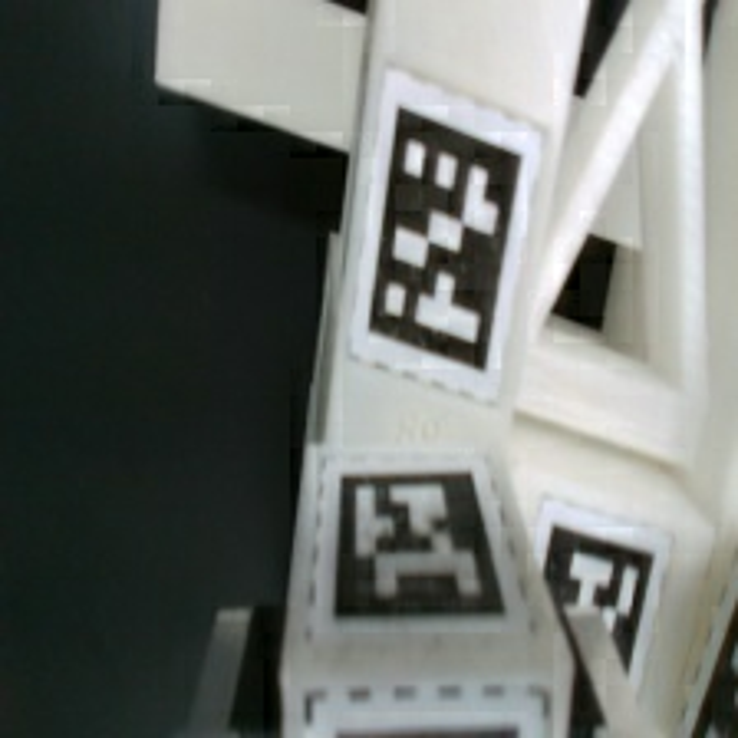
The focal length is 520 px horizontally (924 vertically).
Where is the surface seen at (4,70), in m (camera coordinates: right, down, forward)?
(-0.113, -0.050, 0.159)

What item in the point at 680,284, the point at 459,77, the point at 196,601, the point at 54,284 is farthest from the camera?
the point at 196,601

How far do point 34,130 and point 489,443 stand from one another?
15.1 cm

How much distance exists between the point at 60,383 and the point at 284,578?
0.283ft

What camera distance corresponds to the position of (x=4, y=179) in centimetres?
16.4

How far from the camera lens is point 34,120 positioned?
162 millimetres

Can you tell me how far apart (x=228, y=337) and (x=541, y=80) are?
122 millimetres

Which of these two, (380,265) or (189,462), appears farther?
(189,462)

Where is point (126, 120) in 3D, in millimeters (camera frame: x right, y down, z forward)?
(-78, -43, 165)

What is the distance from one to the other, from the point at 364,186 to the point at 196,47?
6.2 cm

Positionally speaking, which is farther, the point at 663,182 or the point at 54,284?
the point at 54,284

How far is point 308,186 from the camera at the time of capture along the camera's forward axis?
0.569ft

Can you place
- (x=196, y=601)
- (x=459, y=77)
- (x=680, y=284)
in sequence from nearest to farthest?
(x=459, y=77), (x=680, y=284), (x=196, y=601)

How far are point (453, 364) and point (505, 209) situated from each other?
0.018 m

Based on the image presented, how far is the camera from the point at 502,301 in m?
0.096

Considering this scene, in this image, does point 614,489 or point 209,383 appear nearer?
point 614,489

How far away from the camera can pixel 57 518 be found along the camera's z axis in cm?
18.6

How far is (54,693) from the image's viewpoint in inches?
7.78

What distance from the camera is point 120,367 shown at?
0.586 ft

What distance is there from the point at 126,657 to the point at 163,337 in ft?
0.241

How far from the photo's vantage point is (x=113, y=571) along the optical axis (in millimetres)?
191

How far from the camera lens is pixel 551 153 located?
0.093 metres

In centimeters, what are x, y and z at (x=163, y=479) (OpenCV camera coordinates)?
(-7.6, 2.3, 18.7)
